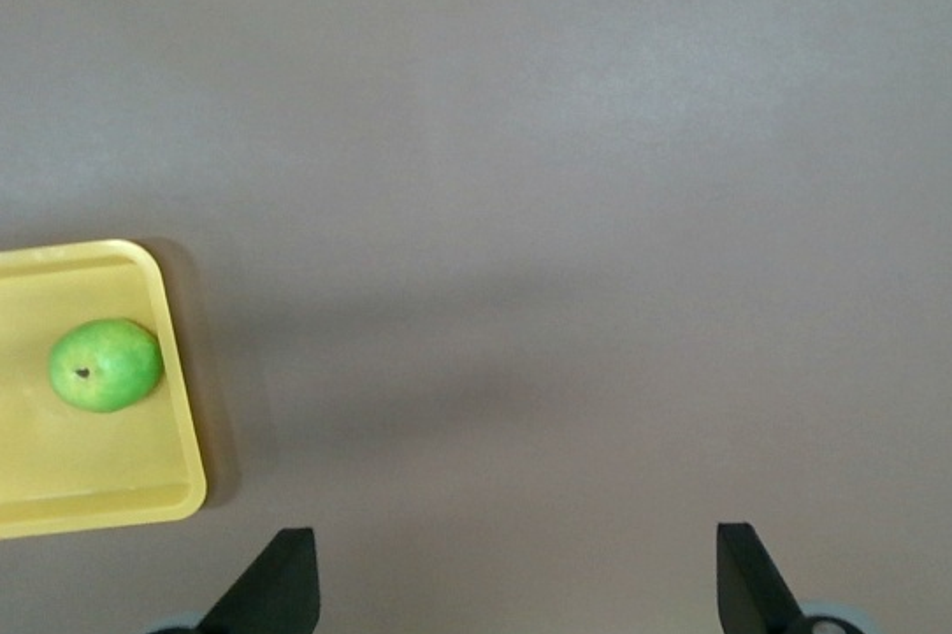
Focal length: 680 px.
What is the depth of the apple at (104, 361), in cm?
57.9
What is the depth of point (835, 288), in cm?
59.8
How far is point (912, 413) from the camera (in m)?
0.618
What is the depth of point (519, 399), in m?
0.625
